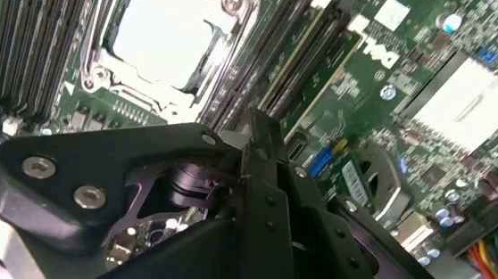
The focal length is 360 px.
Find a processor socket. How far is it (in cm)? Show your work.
Position in the image: (171, 23)
Edge pixels: (95, 9), (236, 54)
Apparent span = √((236 - 95)² + (54 - 9)²) = 148 px
Actual span ≈ 7.6 cm
Distance from the camera = focal length · actual span / apparent span = 360 · 7.6 / 148 = 18.5 cm
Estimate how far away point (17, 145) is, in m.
0.075
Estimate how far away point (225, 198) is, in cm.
11.9
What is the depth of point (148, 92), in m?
0.200
